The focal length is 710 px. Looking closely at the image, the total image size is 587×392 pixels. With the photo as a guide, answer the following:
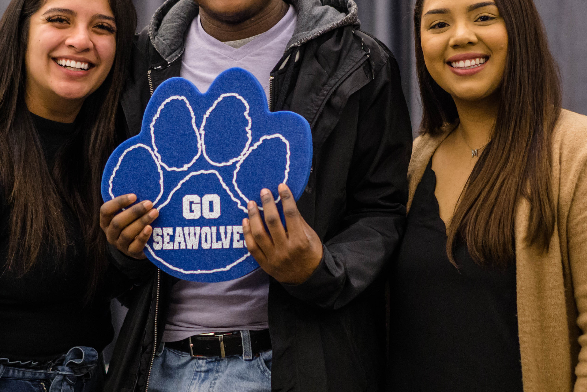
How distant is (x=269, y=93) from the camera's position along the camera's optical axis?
128 cm

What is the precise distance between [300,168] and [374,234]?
0.20m

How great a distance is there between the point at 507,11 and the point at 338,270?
0.53 m

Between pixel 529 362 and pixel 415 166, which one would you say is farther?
pixel 415 166

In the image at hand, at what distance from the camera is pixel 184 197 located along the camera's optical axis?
120 cm

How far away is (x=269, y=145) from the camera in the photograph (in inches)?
45.8

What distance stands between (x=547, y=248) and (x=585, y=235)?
0.20 feet

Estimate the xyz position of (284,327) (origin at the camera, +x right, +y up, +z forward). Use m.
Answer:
(-0.02, -0.22, 1.20)

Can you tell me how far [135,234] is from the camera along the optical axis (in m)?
1.16

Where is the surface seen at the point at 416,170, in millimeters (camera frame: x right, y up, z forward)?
(235, 51, 1387)

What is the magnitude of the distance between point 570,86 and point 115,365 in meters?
2.19

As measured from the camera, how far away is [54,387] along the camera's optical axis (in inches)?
50.2

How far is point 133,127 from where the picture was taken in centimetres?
133

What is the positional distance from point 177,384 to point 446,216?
0.55m

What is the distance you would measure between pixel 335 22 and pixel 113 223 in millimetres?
545

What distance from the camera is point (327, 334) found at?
1220 millimetres

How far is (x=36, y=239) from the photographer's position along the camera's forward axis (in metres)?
1.23

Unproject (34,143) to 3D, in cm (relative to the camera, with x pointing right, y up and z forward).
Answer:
(-48, 10, 128)

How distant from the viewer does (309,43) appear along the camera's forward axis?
1298mm

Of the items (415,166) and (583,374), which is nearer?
(583,374)
